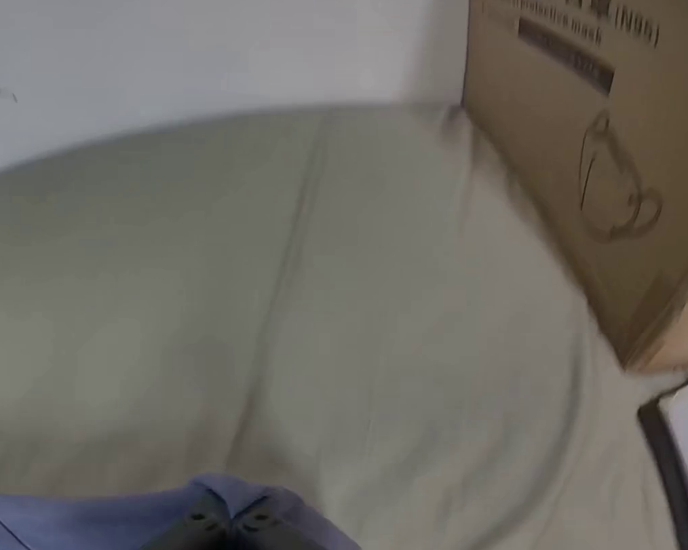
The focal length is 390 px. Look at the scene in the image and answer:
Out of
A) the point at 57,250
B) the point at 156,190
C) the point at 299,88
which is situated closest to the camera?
the point at 57,250

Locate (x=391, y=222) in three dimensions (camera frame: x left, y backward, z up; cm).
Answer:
(-5.8, -46.2, 6.2)

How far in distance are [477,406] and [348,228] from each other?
0.789 feet

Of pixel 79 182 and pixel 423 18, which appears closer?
pixel 79 182

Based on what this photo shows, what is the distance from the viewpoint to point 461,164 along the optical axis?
1.877 ft

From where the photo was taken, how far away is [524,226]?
0.481 m

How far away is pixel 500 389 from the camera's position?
1.053ft

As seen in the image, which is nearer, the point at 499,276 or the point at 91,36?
the point at 499,276

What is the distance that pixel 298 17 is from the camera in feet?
1.972

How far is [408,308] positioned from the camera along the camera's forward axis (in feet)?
1.226

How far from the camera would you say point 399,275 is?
1.324 feet

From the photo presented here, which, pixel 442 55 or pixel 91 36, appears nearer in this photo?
pixel 91 36

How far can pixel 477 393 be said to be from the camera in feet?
1.042

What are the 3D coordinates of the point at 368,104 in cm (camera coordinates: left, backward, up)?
(-6.3, -71.8, 32.7)

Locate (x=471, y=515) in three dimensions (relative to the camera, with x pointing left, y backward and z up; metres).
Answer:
(-0.108, -0.247, -0.169)

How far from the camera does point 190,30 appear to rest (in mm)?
576

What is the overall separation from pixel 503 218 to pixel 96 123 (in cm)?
75.3

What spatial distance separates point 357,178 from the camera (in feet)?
1.723

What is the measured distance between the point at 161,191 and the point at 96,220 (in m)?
0.104

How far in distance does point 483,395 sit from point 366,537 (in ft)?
0.501

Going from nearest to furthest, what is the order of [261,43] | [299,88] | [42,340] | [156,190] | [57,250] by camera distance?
[42,340]
[57,250]
[156,190]
[261,43]
[299,88]

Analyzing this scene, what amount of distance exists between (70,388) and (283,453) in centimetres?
21.5

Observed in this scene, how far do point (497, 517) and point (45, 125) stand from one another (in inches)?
38.17
